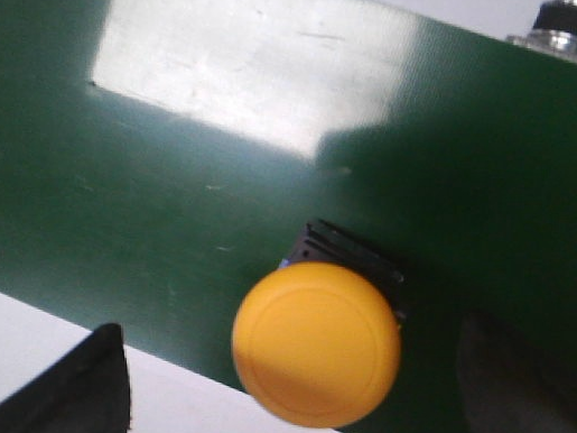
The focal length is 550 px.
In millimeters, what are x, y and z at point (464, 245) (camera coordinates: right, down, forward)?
(60, 10, 189)

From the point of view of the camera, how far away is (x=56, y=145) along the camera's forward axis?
0.208m

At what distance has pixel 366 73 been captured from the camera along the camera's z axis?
0.616ft

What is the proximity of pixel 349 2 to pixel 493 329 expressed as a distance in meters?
0.125

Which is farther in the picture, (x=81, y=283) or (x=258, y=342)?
(x=81, y=283)

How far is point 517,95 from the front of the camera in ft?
0.595

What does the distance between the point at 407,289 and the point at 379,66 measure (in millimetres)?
77

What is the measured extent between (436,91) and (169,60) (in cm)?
9.4

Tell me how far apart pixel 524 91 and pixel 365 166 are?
56 mm

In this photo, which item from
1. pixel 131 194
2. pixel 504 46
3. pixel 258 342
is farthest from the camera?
pixel 131 194

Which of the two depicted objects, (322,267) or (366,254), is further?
(366,254)

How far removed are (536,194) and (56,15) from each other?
0.592ft

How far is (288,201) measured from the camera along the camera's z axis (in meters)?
0.197

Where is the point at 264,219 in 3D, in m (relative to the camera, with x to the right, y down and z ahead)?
(-0.009, 0.001, 0.199)

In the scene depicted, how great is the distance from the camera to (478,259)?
18.9 centimetres

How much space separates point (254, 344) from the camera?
130 mm

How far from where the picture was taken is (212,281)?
20.4cm

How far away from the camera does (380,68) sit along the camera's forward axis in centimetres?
18.7

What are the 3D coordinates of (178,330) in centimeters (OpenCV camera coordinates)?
(-4.1, 4.3, 20.9)

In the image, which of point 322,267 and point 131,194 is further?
point 131,194

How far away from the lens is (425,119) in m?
0.186

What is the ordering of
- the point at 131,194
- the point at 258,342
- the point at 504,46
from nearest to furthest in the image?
the point at 258,342, the point at 504,46, the point at 131,194
